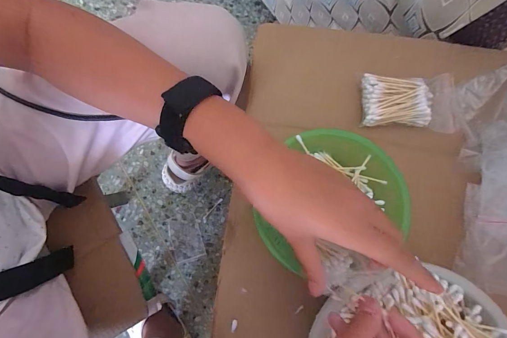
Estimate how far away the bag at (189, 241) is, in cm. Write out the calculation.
Endpoints: (181, 219), (181, 263)
Real size: about 11.5 cm
Size in the image = 263 - 219 = 44 px
Focal length: about 290 px
Distance from the camera = focal length * real size / size in the image = 290 * 11.5 / 44 = 75.8 cm
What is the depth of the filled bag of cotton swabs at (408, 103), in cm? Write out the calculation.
Endpoints: (360, 103), (454, 104)
Real size: about 11.3 cm
Size in the image = sqrt((454 - 360)^2 + (104 - 103)^2) = 94 px
Distance from the camera = focal length * real size / size in the image = 290 * 11.3 / 94 = 34.9 cm
